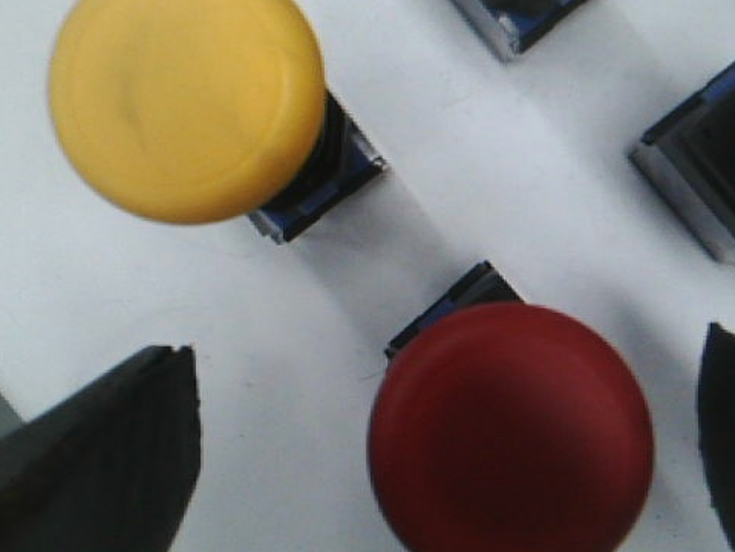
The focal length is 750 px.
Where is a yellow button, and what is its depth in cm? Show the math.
Position in the image: (189, 91)
Endpoints: (49, 87), (325, 87)
Size in pixels = 325 − 49 = 276 px
True size ≈ 3.7 cm
Depth = focal length × true size ÷ size in pixels = 750 × 3.7 ÷ 276 = 10.1 cm
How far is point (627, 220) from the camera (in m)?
0.17
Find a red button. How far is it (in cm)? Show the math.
Position in the image: (512, 443)
Endpoints: (369, 448), (651, 448)
Size in pixels = 651 − 369 = 282 px
True size ≈ 3.7 cm
Depth = focal length × true size ÷ size in pixels = 750 × 3.7 ÷ 282 = 9.8 cm
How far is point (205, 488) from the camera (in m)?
0.17
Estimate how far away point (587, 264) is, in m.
0.17
